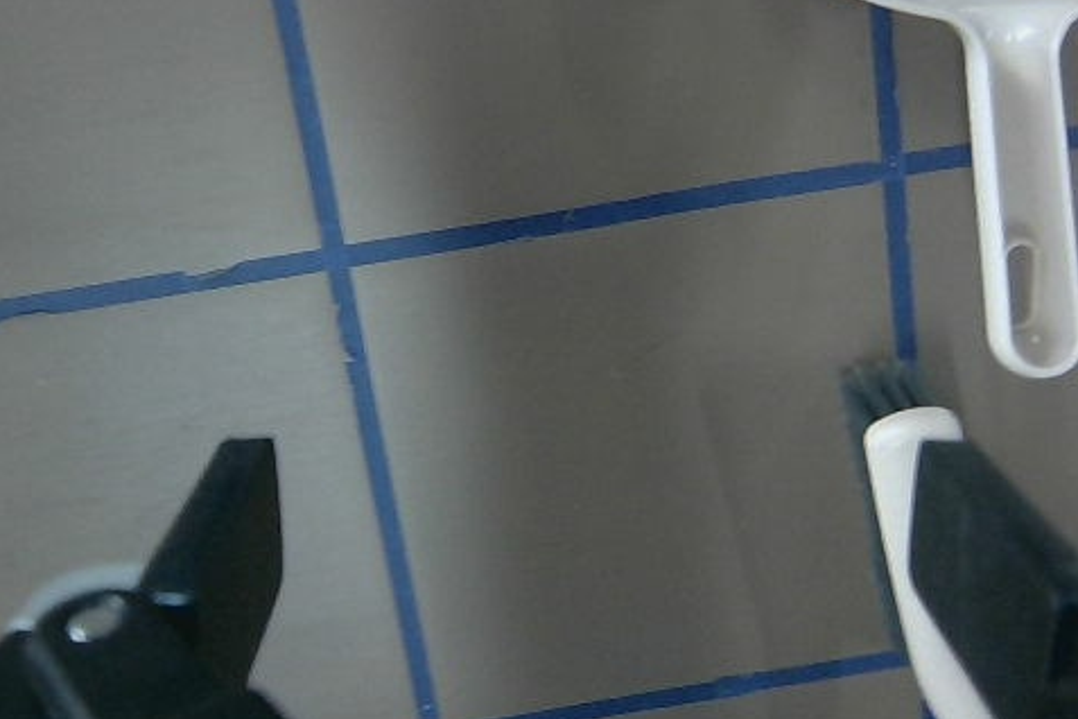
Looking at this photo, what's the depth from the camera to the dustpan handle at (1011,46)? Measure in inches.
15.4 in.
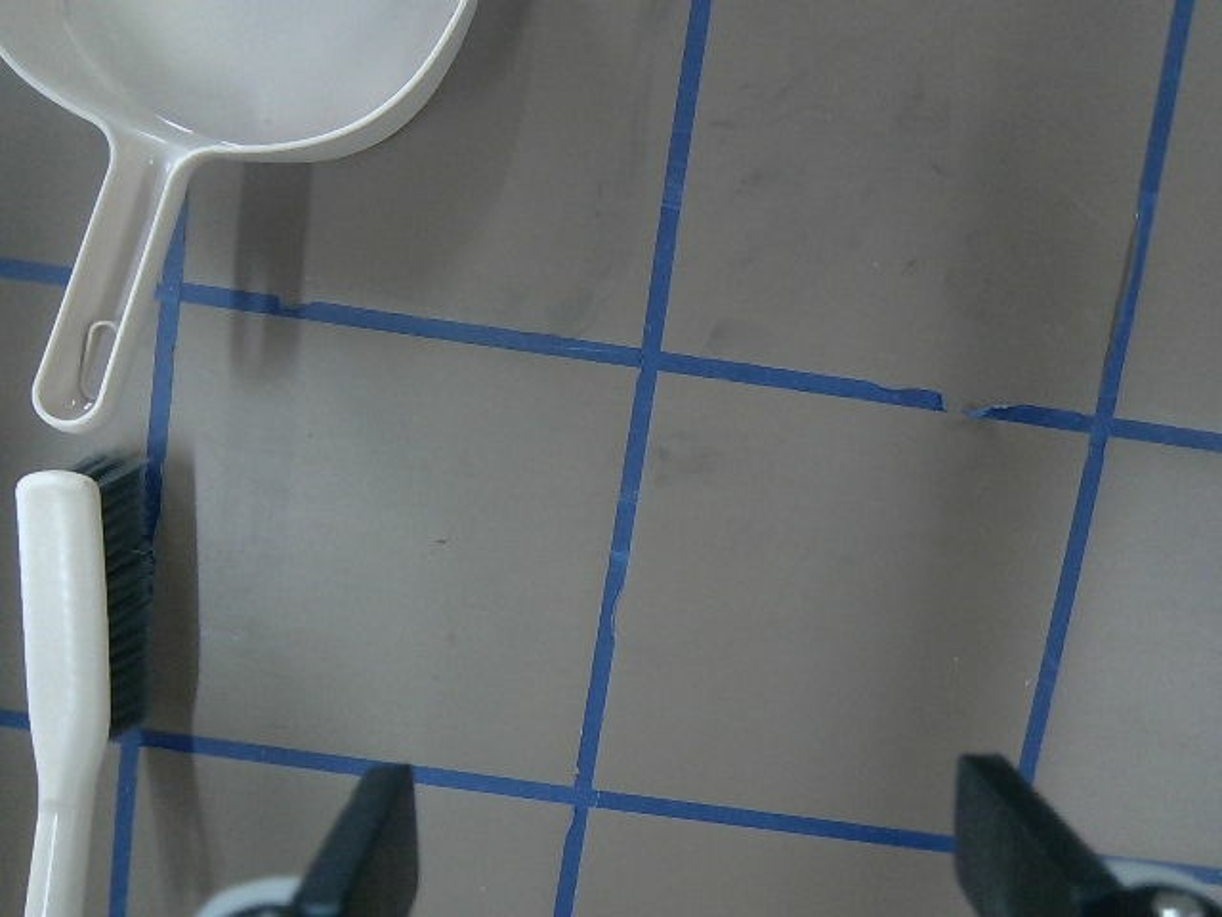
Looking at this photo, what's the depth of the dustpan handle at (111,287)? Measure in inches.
15.9 in.
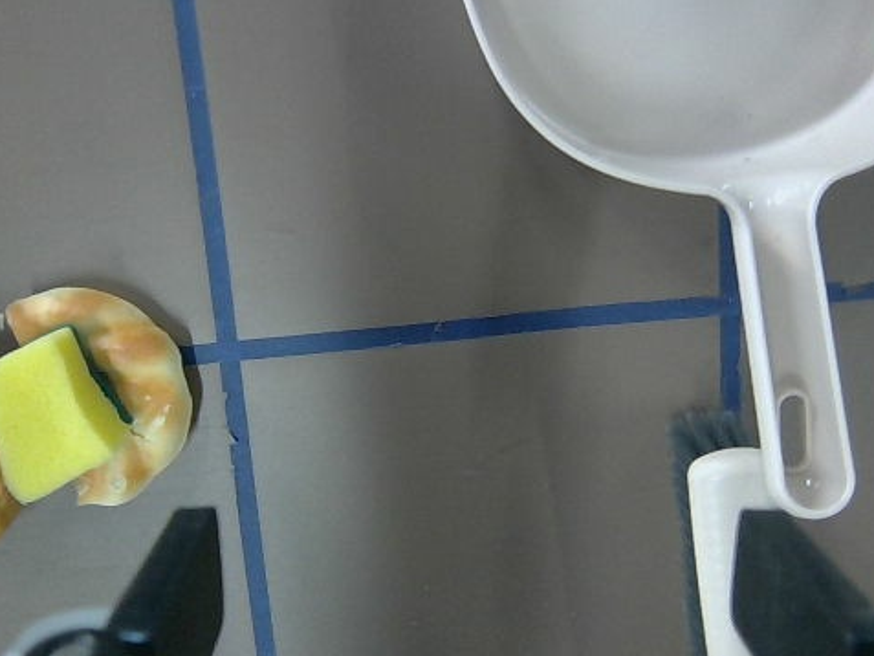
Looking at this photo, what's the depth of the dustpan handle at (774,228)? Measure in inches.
12.7 in.
